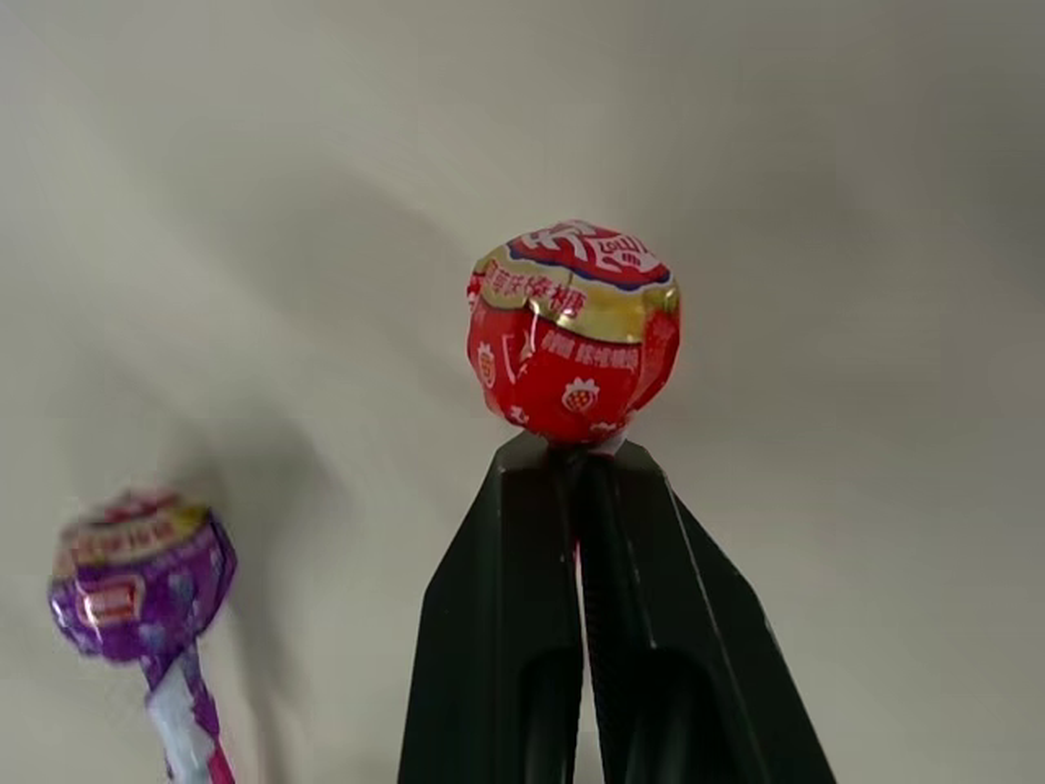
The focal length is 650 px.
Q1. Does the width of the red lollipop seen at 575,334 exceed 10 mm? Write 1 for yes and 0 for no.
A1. 1

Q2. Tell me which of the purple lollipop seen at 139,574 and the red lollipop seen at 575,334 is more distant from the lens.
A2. The more distant is the purple lollipop.

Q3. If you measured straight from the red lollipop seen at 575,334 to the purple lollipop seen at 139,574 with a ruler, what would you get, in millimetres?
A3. About 99 mm apart.

